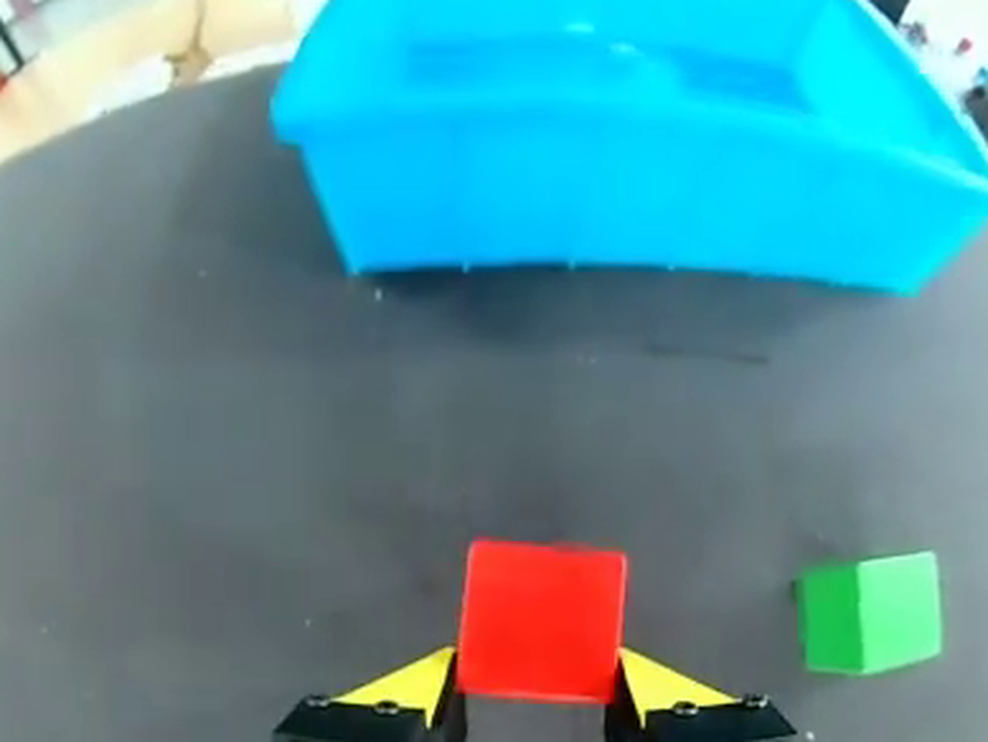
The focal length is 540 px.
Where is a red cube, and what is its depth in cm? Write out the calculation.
Location: (539, 621)
Edge pixels: (459, 616), (624, 630)
Size in the image = √((624 − 459)² + (630 − 616)²) = 166 px
Real size ≈ 3.6 cm
Distance = focal length × real size ÷ size in the image = 540 × 3.6 ÷ 166 = 11.7 cm
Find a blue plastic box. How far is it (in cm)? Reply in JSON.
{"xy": [615, 212], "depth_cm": 14.3}
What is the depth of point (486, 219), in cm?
14.4
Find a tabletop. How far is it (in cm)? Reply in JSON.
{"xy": [161, 595], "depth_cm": 13.0}
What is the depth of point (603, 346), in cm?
16.1
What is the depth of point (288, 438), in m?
0.147
